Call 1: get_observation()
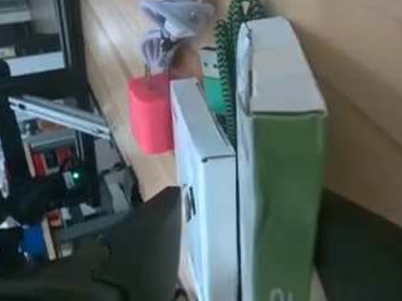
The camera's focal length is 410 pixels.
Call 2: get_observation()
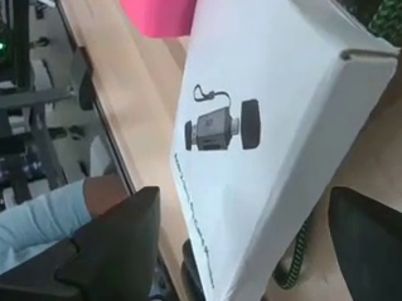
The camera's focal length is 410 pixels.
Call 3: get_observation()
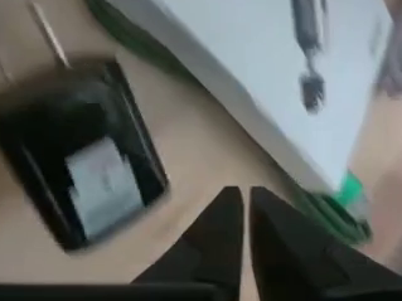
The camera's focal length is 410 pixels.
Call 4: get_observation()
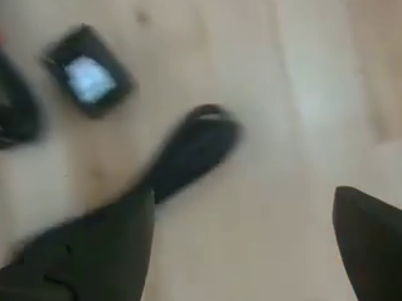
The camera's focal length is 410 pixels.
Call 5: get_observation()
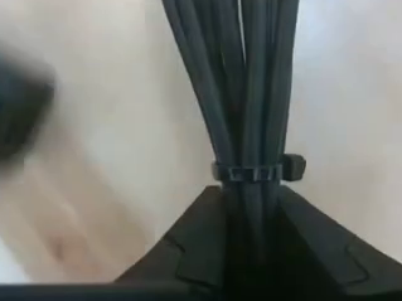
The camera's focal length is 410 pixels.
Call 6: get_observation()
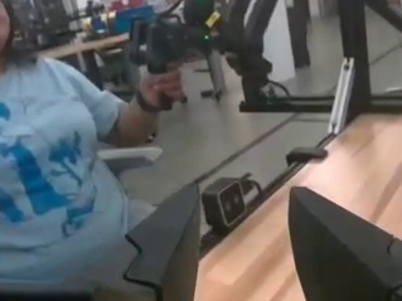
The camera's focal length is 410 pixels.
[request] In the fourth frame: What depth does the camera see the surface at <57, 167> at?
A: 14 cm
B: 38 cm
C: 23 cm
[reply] C: 23 cm
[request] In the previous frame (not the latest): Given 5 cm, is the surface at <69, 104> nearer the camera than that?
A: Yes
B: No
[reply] B: No
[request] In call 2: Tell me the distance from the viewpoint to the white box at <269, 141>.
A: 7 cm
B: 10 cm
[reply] B: 10 cm
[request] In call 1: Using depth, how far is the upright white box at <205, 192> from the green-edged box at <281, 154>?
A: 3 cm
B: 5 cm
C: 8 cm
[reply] B: 5 cm
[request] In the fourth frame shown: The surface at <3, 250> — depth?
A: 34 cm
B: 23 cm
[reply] B: 23 cm
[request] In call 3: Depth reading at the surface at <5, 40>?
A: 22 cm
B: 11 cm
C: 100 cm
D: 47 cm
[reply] B: 11 cm
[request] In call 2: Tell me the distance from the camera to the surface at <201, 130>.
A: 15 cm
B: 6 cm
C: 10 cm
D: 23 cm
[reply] A: 15 cm
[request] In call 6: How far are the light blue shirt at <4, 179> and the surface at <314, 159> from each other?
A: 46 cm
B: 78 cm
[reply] A: 46 cm
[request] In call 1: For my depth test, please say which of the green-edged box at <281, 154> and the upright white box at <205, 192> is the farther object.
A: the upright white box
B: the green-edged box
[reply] A: the upright white box
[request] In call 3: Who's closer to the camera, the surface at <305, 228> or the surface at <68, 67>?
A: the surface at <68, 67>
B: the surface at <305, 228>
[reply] B: the surface at <305, 228>
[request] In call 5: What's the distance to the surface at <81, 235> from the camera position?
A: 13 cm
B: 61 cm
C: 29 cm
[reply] A: 13 cm
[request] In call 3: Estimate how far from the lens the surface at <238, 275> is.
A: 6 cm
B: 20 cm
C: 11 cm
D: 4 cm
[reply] A: 6 cm
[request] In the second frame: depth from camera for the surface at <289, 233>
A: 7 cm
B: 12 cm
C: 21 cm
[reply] B: 12 cm
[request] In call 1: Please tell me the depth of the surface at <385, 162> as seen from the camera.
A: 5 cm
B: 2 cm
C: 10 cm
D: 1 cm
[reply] C: 10 cm
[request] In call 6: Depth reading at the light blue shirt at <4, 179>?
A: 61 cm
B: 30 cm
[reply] A: 61 cm
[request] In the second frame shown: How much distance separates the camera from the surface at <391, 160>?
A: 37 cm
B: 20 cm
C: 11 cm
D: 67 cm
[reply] C: 11 cm
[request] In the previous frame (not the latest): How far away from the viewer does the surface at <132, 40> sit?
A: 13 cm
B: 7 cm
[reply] A: 13 cm
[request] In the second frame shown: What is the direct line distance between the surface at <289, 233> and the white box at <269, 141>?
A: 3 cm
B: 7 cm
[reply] A: 3 cm
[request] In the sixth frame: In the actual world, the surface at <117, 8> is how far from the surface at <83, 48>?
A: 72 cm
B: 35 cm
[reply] A: 72 cm
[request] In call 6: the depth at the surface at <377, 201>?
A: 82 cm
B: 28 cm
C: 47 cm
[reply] C: 47 cm
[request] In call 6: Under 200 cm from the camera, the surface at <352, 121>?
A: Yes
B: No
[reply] A: Yes
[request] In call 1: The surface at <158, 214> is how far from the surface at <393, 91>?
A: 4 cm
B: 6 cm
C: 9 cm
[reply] B: 6 cm
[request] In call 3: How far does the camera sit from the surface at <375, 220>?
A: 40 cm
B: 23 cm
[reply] B: 23 cm
